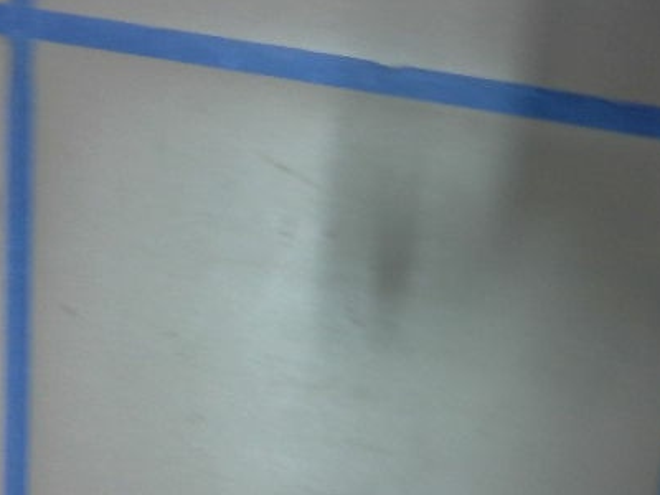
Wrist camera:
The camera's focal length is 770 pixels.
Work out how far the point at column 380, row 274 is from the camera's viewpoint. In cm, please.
Looks like 26.5 cm.

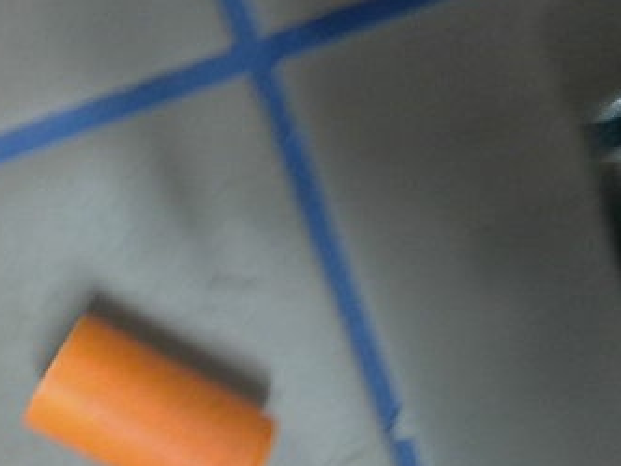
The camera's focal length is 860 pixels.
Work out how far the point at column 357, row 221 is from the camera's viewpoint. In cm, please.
Looks like 31.9 cm.

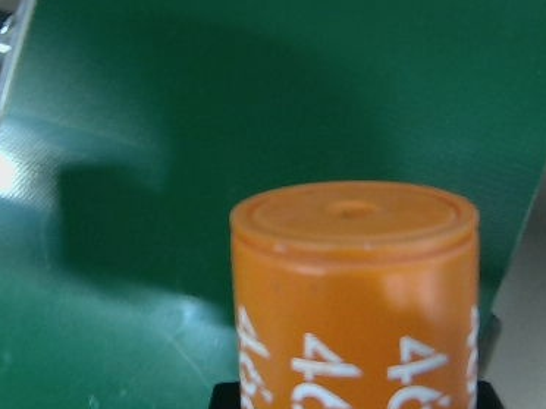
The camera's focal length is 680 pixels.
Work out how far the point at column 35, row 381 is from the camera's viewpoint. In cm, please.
Looks like 18.6 cm.

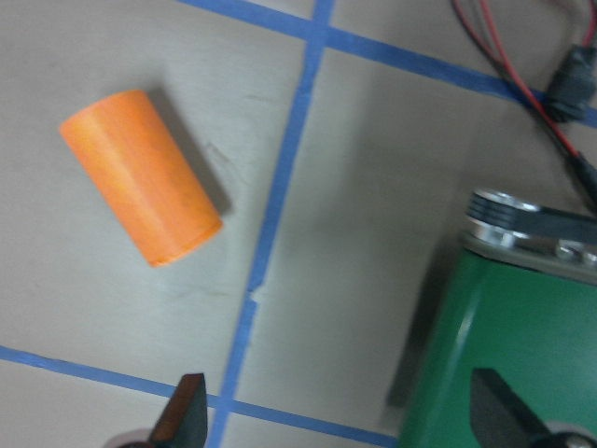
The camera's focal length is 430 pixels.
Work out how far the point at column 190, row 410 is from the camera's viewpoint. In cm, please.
Looks like 12.6 cm.

